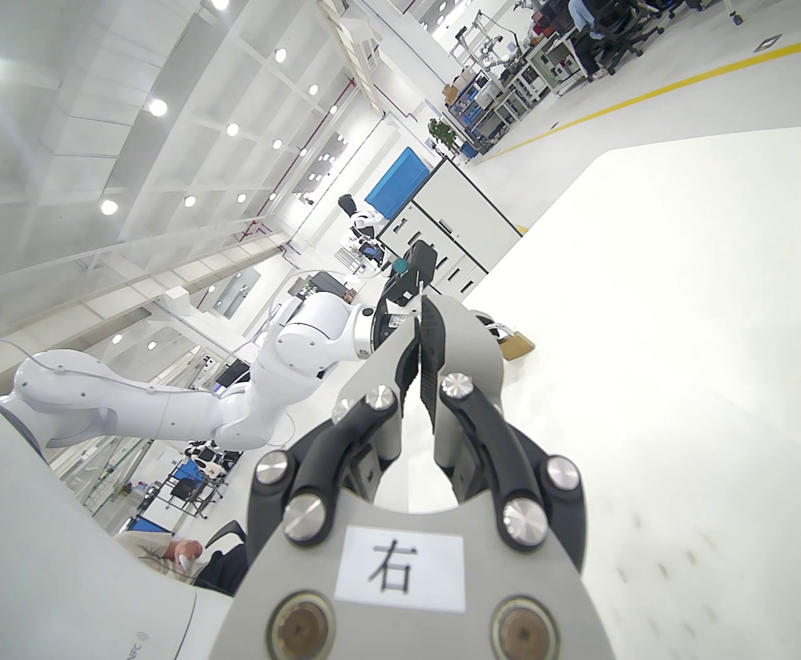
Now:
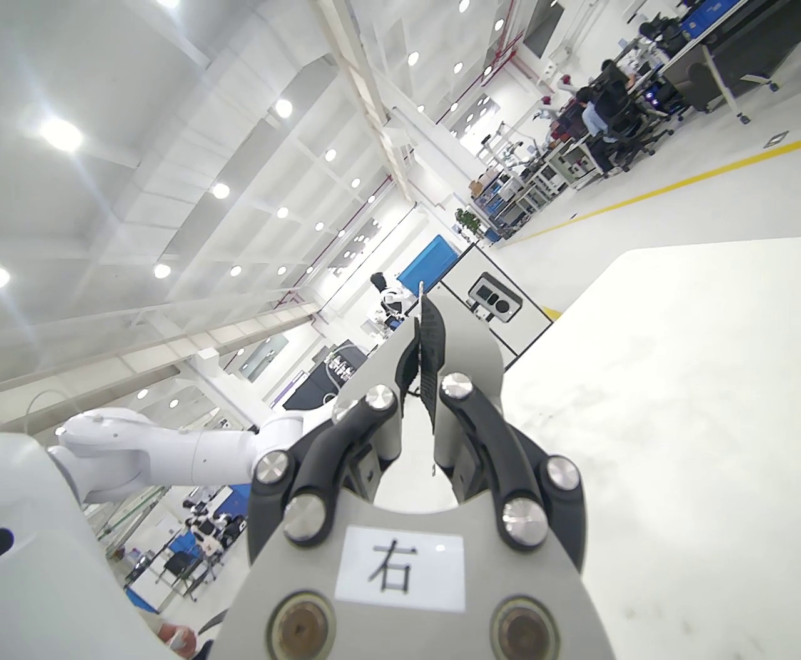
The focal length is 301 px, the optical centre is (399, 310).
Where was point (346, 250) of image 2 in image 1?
[311, 171]
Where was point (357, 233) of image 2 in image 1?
[321, 151]
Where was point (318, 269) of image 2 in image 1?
[282, 194]
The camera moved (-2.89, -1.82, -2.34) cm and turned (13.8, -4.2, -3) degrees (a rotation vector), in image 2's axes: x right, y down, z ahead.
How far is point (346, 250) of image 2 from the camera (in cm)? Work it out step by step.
Match in image 1: (311, 171)
Lens distortion: small
With the camera's turn undone = (311, 171) rotated by (-13.8, 4.2, 3) degrees = (345, 250)
Shift in x = 345 - 346 = -1 px, too small to triangulate
Estimated depth: about 633.4 cm
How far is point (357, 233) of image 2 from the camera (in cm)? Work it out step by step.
Match in image 1: (321, 151)
Lens distortion: small
With the camera's turn undone = (321, 151) rotated by (-13.8, 4.2, 3) degrees = (356, 233)
Shift in x = 356 - 357 = -1 px, too small to triangulate
Estimated depth: about 631.8 cm
